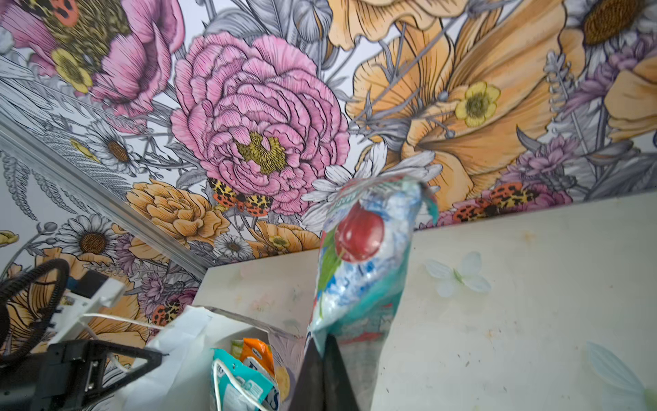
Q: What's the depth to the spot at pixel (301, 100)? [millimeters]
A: 381 mm.
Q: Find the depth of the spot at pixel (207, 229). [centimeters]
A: 66.4 cm.
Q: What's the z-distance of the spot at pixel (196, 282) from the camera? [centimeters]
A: 79.3 cm.
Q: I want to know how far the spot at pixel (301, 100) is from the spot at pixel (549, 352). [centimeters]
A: 51.9 cm.
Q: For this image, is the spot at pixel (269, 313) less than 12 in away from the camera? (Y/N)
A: N.
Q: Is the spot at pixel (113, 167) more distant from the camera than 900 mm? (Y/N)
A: N.
